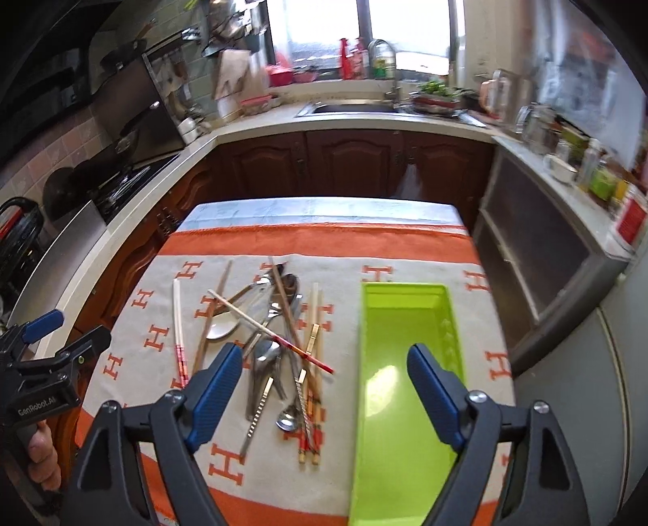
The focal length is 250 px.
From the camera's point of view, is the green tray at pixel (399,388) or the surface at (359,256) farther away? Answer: the surface at (359,256)
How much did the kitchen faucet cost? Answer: The price of the faucet cannot be determined from the photo.
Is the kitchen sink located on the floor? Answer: No, it is not.
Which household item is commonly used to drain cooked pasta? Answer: A colander.
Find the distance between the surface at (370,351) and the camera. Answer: 30.2 cm
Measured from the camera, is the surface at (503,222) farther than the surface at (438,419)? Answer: yes
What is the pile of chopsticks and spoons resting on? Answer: The pile is resting on a table covered with a white and orange patterned cloth.
